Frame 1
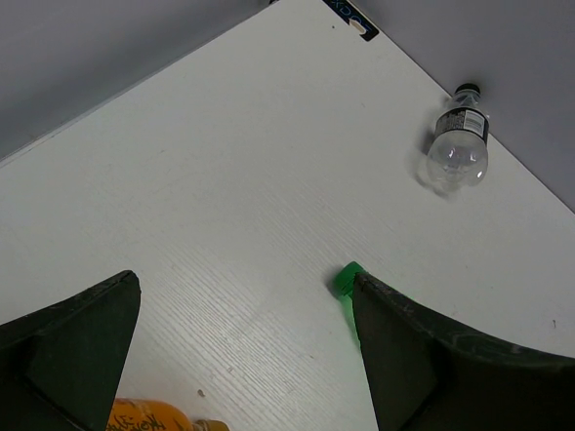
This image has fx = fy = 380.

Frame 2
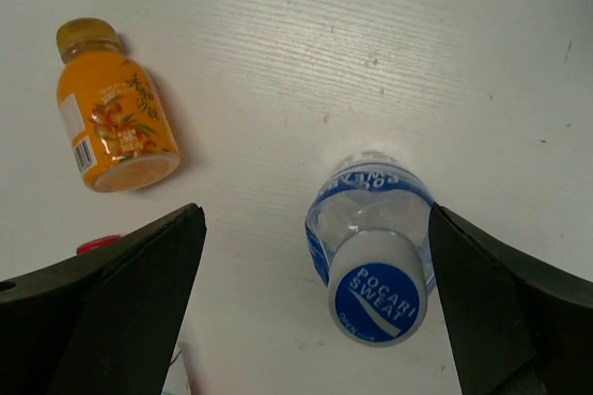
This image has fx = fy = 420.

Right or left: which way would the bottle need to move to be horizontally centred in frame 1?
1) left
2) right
1
